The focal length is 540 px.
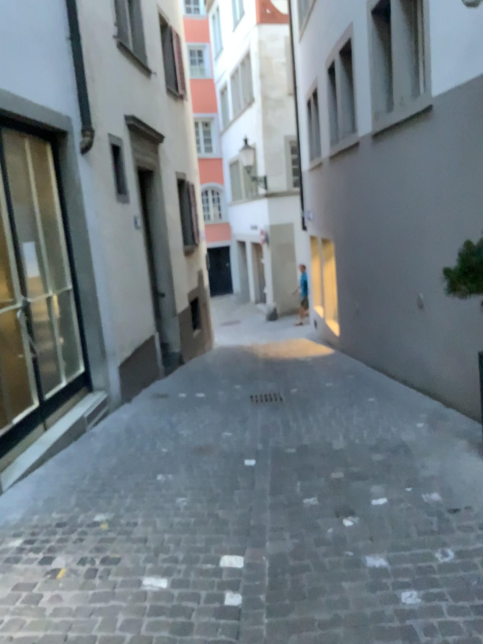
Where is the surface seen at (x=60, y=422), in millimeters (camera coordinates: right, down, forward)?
(-1607, 961, 4852)

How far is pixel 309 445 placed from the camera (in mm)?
4293

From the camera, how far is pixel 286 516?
3.04 metres

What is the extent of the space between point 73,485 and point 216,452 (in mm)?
1102

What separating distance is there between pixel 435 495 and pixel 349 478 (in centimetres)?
59

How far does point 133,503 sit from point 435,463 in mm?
1979

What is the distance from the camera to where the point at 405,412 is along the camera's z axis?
16.1 feet

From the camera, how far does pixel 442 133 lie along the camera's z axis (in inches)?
179

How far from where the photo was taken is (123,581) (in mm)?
2445

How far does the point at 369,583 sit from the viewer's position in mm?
2293

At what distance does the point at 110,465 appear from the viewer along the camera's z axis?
13.2ft

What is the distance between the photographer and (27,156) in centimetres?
461

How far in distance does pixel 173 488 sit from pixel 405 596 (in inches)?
68.7

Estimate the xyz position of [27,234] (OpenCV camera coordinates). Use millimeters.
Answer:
(-1783, -679, 4555)

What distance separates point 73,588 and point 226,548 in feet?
2.42

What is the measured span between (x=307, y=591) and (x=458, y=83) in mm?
3906

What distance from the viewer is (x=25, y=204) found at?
4.52 meters

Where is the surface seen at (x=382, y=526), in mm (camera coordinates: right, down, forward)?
(732, 1087, 2801)
